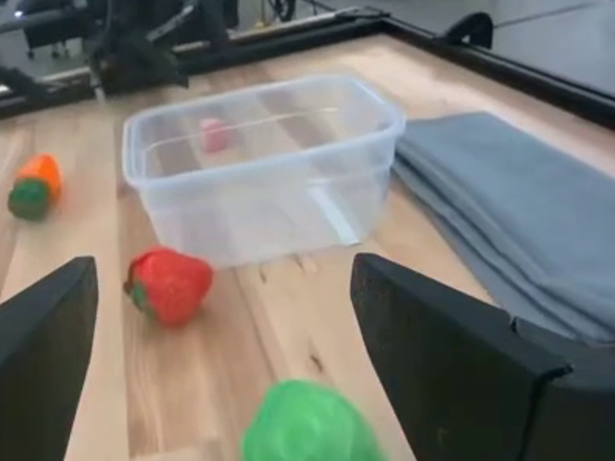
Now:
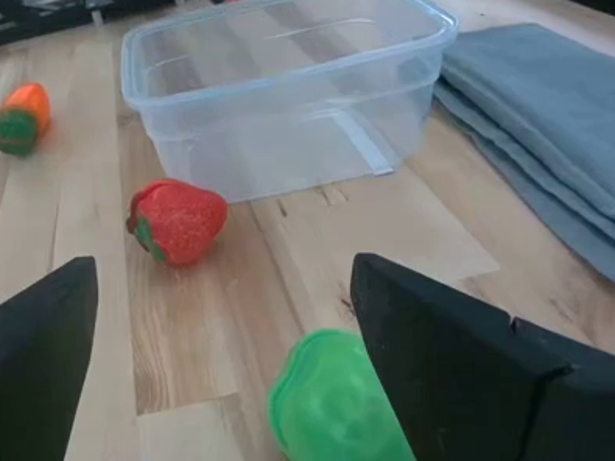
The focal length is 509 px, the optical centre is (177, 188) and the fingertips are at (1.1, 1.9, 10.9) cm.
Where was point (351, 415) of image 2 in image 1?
[307, 450]
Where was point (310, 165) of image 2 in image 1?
[288, 236]
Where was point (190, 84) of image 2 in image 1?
[184, 164]
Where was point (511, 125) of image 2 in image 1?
[460, 203]
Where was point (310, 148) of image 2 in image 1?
[289, 221]
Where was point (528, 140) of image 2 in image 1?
[474, 217]
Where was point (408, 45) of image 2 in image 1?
[369, 137]
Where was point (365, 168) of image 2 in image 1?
[335, 240]
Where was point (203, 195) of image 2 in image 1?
[192, 262]
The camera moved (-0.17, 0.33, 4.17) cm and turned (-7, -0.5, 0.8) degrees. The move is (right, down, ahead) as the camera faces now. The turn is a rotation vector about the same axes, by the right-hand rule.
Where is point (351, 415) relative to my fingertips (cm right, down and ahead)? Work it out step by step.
In image 1: (307, 450)
Lens distortion: small
Without the rotation = (307, 450) rotated by (7, 0.5, -0.8) degrees = (308, 374)
Shift in x = 308 - 351 = -43 px
Pixels from centre = 308 - 177 = 131 px
Depth = (focal length * move right - pixels from centre * move ahead) / shift = (509 * (-0.17) - 131 * 4.17) / (-43) = (-86.53 - 546.27) / (-43) = -632.8 / (-43) = 14.7 cm
Right of the camera = (x - centre x) * depth / focal length = (351 - 177) * 14.7 / 509 = 5.0 cm
Down from the camera = (y - centre y) * depth / focal length = (415 - 188) * 14.7 / 509 = 6.6 cm
From the fingertips = (right, down, depth) - fingertips = (5.0, 6.6, 14.7) - (1.1, 1.9, 10.9) = (3.9, 4.7, 3.8) cm
Between the fingers? no
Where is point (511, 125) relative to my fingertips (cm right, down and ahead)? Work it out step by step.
In image 1: (460, 203)
Lens distortion: small
Without the rotation = (460, 203) rotated by (7, 0.5, -0.8) degrees = (467, 137)
Shift in x = 467 - 511 = -44 px
Pixels from centre = 467 - 177 = 290 px
Depth = (focal length * move right - pixels from centre * move ahead) / shift = (509 * (-0.17) - 290 * 4.17) / (-44) = (-86.53 - 1209.3) / (-44) = -1295.83 / (-44) = 29.5 cm
Right of the camera: about 19.6 cm
Down from the camera: about -3.7 cm
From the fingertips = (right, down, depth) - fingertips = (19.6, -3.7, 29.5) - (1.1, 1.9, 10.9) = (18.5, -5.6, 18.6) cm
Between the fingers? no
